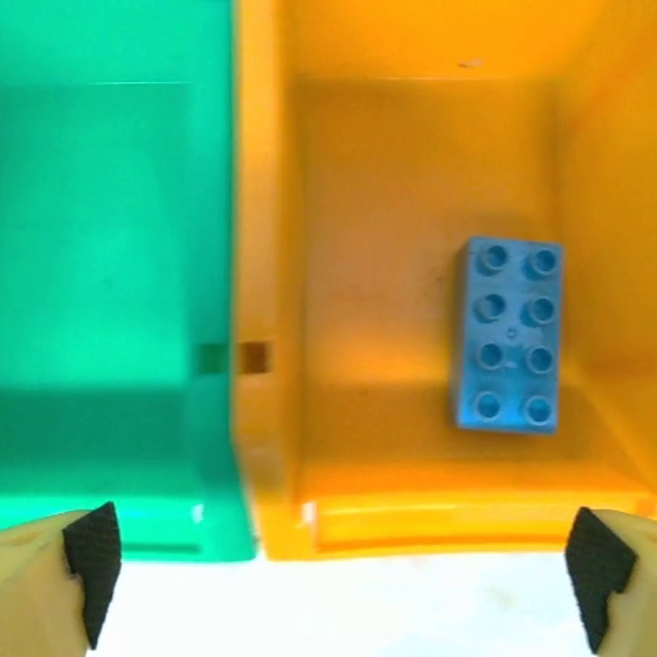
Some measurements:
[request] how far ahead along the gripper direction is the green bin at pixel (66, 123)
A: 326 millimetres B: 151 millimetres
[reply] B
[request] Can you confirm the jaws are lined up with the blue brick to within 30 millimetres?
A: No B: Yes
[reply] A
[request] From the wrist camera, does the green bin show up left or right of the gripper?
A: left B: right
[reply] A
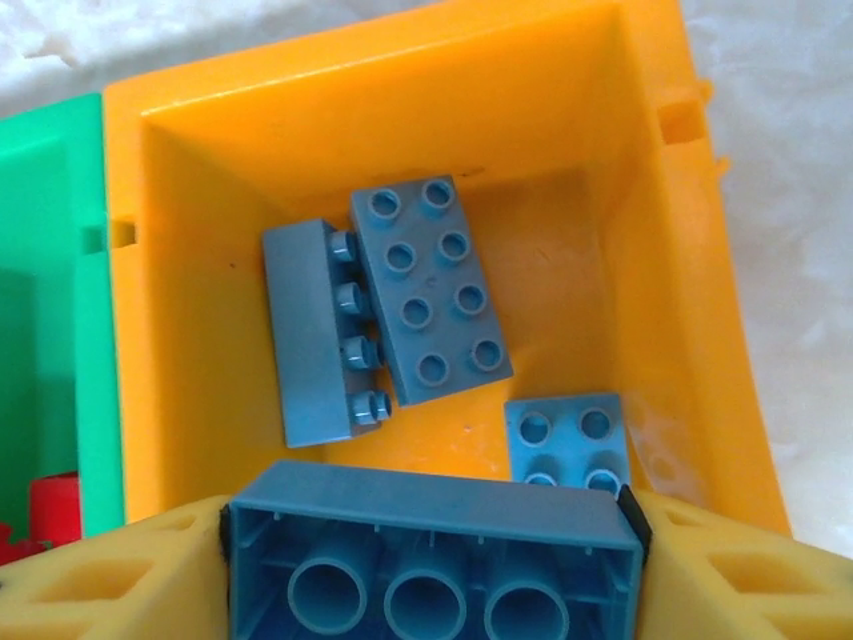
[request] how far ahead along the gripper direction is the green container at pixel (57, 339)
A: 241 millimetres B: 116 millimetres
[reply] B
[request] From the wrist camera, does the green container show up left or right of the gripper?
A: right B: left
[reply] B
